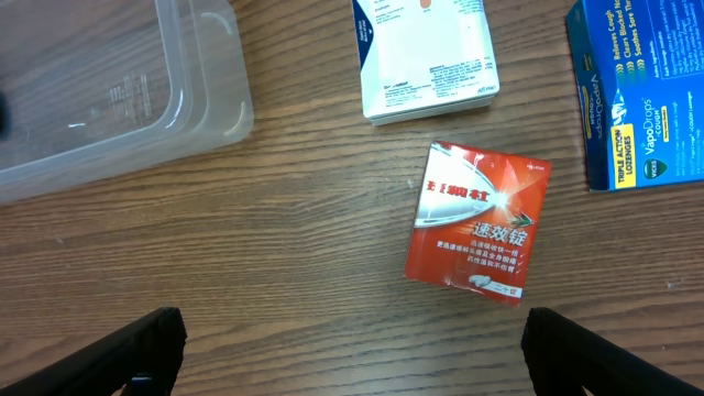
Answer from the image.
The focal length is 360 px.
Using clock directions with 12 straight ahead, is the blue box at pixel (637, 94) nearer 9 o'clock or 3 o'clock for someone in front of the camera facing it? 9 o'clock
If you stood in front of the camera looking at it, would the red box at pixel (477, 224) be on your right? No
